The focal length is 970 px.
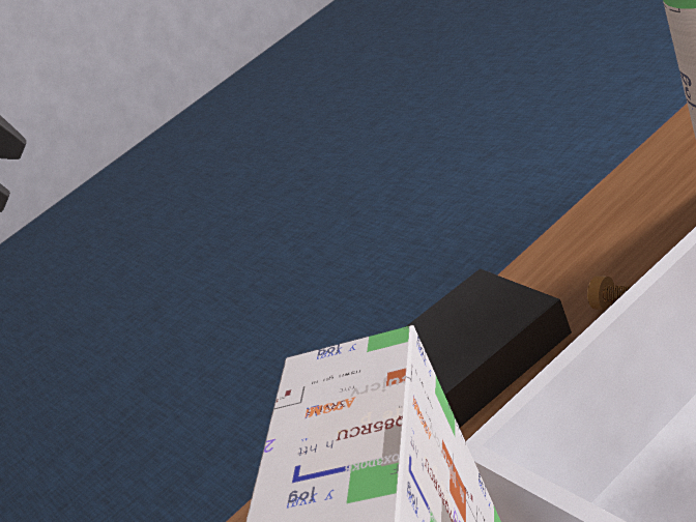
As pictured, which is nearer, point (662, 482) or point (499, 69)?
point (662, 482)

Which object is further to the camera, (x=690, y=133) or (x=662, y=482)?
(x=690, y=133)

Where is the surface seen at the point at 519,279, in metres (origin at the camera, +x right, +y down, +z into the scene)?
(0.106, 0.011, 0.600)

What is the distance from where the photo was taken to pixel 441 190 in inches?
93.56

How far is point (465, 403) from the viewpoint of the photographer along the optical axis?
50.6 cm

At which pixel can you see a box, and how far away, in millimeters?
[487, 338], 520 millimeters

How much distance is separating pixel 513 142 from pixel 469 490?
221.7 centimetres

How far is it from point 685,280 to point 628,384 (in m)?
0.055

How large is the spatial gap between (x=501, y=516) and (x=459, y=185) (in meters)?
2.002

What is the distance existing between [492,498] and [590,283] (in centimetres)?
18.9

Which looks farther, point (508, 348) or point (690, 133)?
point (690, 133)

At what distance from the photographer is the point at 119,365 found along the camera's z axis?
2.278m

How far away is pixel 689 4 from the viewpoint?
1.656ft

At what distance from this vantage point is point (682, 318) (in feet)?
1.445

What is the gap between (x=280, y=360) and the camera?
6.652 ft

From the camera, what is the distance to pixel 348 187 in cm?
259.1

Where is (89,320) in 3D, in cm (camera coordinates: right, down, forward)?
(-67.5, 15.5, 253.5)

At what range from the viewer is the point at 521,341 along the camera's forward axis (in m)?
0.517
